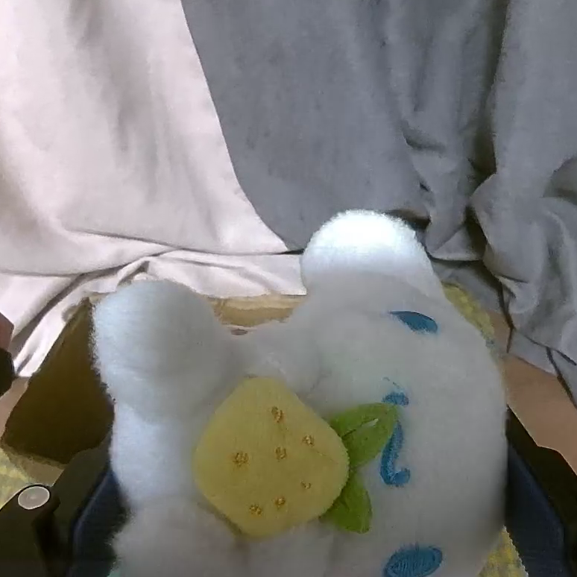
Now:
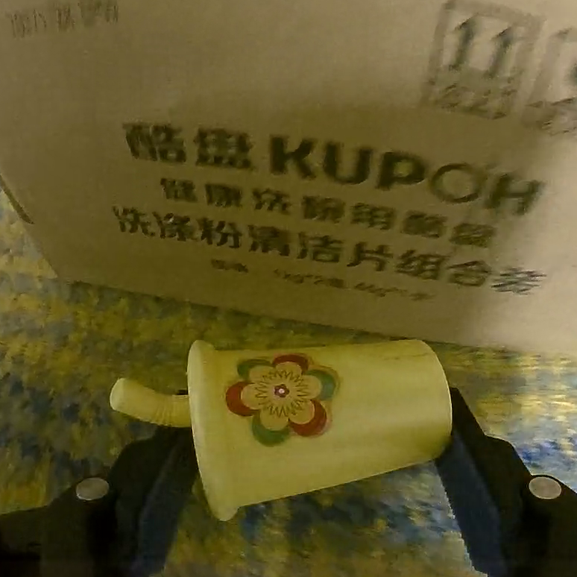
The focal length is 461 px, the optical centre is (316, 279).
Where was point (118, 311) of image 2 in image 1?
hidden
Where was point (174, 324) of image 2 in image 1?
hidden
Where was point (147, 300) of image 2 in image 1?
hidden
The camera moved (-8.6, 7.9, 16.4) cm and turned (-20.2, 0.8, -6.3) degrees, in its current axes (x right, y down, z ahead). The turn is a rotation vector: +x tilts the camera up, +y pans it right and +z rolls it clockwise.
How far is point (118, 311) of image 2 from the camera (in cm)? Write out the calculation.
Match in image 1: hidden, so can't triangulate
Depth ~ 18.2 cm
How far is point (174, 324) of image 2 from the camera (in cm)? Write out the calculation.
Match in image 1: hidden, so can't triangulate
Depth ~ 17.9 cm
